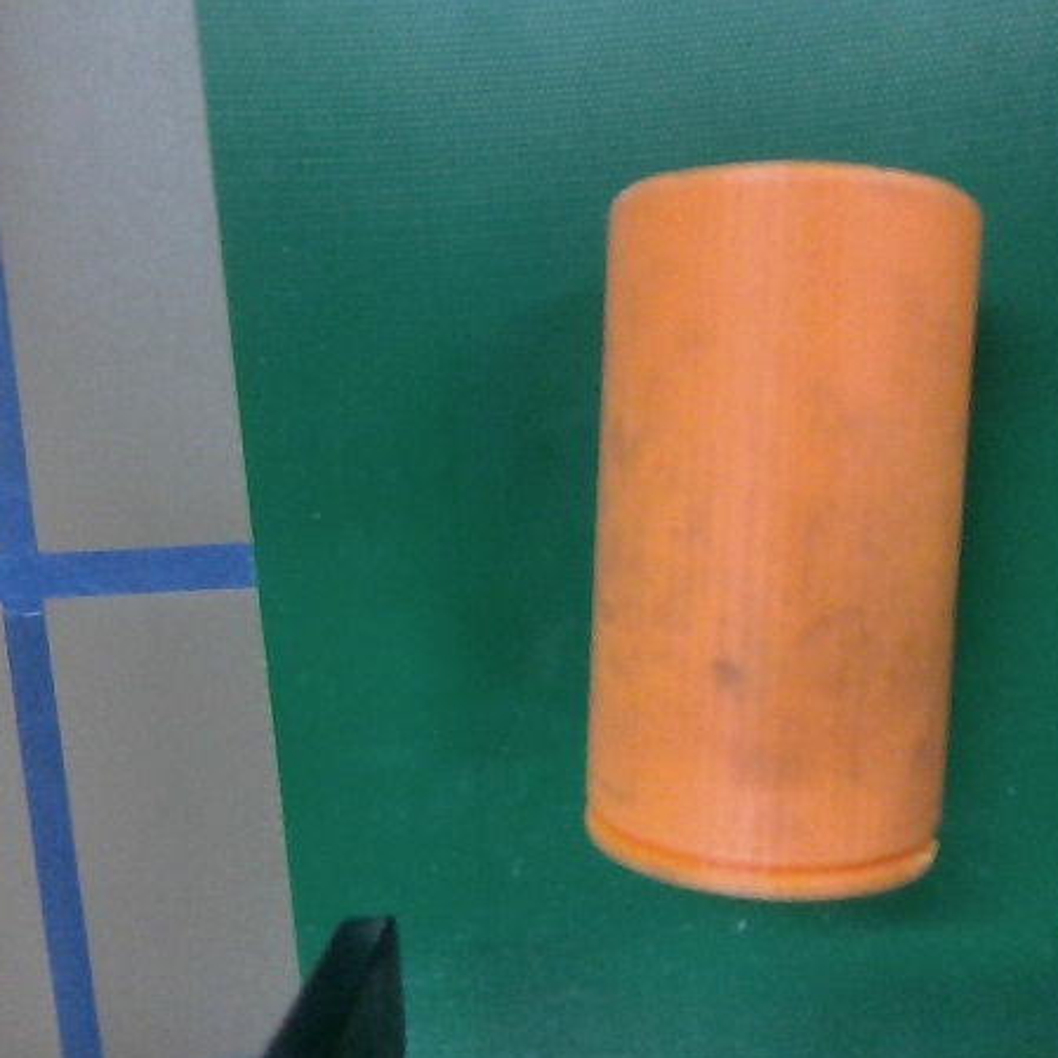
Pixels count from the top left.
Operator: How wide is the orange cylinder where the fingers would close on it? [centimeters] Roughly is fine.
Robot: 4
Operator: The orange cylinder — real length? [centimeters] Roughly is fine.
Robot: 8
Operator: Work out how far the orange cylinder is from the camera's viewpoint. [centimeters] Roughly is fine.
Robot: 12
